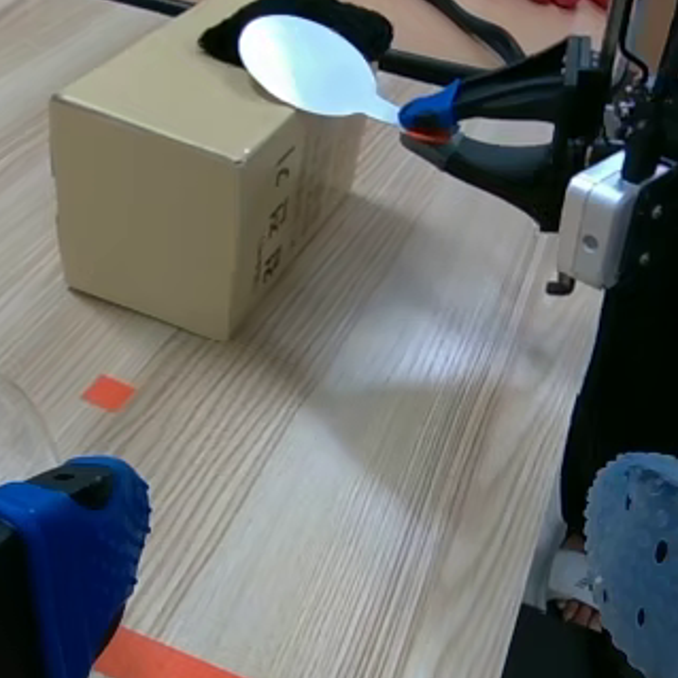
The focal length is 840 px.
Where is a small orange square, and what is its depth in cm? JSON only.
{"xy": [109, 394], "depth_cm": 38.6}
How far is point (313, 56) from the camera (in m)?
0.389
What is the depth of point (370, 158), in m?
0.548
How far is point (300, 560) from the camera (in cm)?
33.4
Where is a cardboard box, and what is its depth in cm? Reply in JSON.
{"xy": [194, 181], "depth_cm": 36.0}
